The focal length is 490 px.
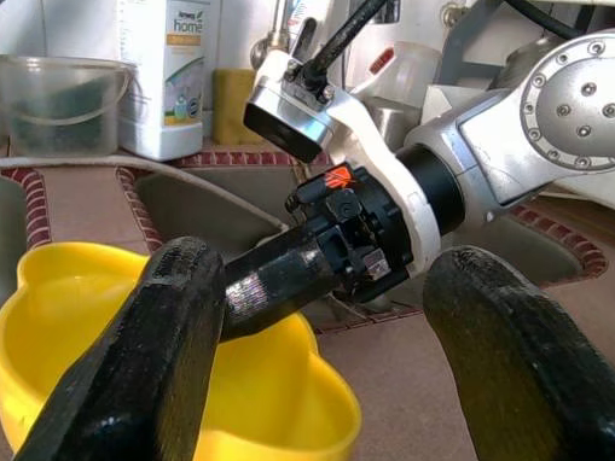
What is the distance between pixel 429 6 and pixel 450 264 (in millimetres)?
721

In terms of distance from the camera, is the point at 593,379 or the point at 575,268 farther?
the point at 575,268

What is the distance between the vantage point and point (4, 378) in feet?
0.446

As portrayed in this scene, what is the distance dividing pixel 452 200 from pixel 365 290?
60 mm

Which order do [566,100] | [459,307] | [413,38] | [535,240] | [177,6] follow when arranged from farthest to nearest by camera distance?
[413,38] → [535,240] → [177,6] → [566,100] → [459,307]

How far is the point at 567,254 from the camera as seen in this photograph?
51.2 cm

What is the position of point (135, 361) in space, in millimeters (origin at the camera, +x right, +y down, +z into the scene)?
(-22, 17, 62)

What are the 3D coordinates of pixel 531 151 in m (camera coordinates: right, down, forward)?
(0.101, -0.036, 0.224)

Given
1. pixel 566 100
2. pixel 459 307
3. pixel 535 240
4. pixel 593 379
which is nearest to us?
pixel 593 379

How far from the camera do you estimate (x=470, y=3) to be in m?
0.742

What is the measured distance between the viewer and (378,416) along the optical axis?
9.16 inches

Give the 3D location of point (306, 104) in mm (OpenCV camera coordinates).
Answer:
(-1, -55, 213)

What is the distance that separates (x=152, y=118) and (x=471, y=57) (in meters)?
0.481

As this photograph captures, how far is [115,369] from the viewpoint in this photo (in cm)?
6.1

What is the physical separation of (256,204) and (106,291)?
0.398m

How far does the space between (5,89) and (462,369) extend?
1.534 feet

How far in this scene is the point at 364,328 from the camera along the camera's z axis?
29.5cm

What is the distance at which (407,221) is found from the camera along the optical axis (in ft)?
0.700

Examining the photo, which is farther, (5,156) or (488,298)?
(5,156)

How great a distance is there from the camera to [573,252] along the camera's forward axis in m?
0.505

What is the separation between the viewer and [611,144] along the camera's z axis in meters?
0.203

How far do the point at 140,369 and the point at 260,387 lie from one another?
141mm

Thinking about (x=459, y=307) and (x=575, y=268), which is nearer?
(x=459, y=307)
